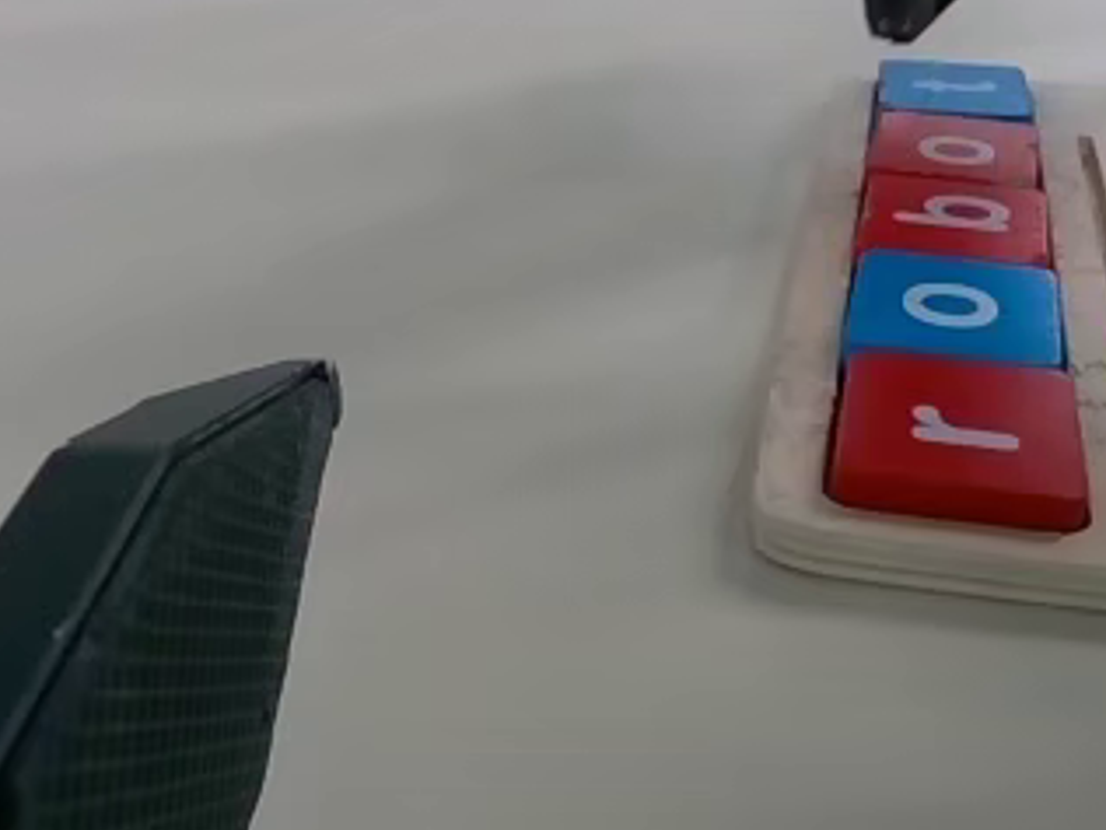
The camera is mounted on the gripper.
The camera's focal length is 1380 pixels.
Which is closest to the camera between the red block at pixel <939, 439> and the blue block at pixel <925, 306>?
The red block.
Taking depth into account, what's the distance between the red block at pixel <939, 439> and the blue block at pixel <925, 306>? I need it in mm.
Around 35 millimetres.
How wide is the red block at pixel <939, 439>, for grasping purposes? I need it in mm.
Around 32 millimetres.
